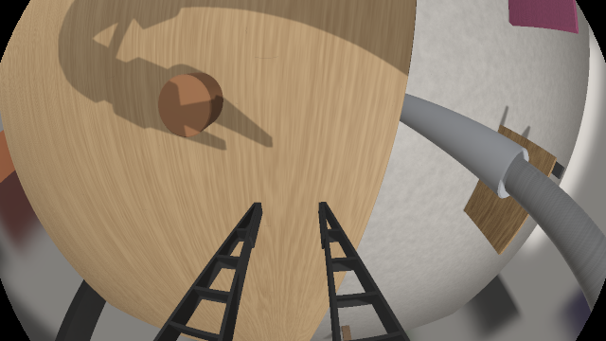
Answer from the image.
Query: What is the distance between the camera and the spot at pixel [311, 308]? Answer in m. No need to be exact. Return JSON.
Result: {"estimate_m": 0.35}
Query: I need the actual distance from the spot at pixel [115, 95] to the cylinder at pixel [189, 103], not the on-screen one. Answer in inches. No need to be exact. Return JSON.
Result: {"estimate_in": 5}
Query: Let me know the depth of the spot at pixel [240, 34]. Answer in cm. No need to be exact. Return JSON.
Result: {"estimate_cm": 13}
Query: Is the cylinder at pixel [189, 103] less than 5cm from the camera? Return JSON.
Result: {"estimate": false}
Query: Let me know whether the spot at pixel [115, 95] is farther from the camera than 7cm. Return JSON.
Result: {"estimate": true}
